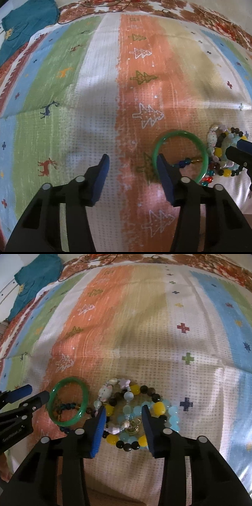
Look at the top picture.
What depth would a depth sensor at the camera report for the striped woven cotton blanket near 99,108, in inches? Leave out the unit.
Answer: 6.0
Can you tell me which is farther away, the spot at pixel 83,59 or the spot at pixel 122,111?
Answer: spot at pixel 83,59
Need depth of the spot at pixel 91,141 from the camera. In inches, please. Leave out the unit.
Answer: 5.4
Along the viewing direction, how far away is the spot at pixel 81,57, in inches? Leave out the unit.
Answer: 7.6
